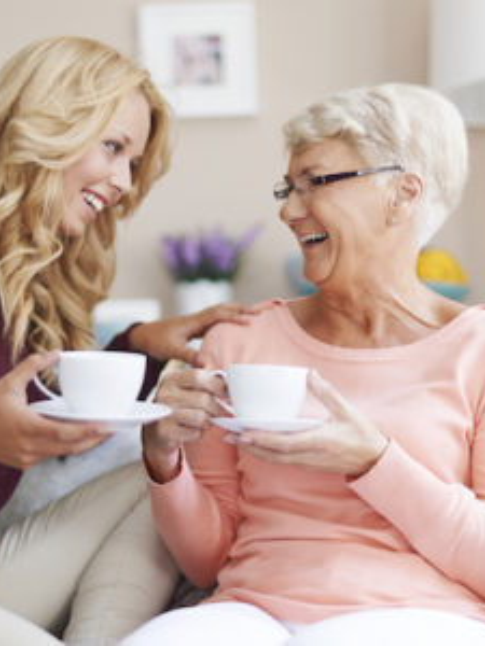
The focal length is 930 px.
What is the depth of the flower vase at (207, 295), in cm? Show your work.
Endpoints: (173, 299), (233, 291)
Physical span ≈ 18.1 cm
Span in pixels = √((233 - 173)² + (299 - 291)²) = 61 px
Depth = focal length × physical span / span in pixels = 930 × 18.1 / 61 = 276.0 cm
